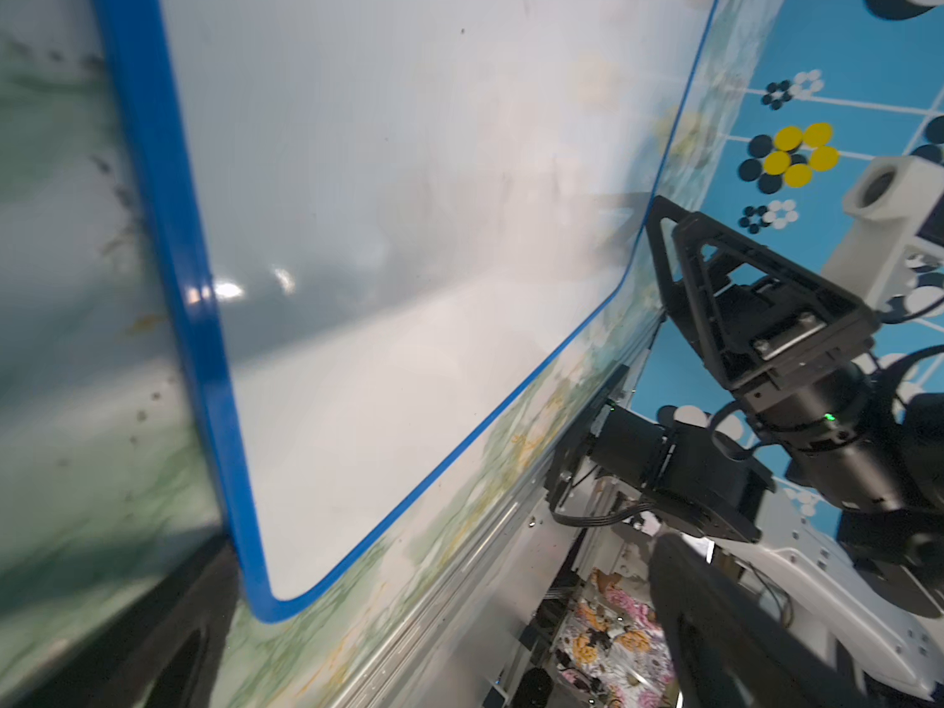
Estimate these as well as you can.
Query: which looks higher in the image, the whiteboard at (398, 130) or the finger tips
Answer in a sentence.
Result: The whiteboard at (398, 130) is higher in the image.
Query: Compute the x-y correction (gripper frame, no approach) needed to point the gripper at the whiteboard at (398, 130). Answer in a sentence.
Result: The gripper should go 0.8 cm to the left and 8.1 cm up.
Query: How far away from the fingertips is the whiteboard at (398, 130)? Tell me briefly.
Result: About 8.9 cm from the whiteboard at (398, 130).
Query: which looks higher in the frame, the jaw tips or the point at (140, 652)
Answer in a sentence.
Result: In the frame, the jaw tips appear higher than the point at (140, 652).
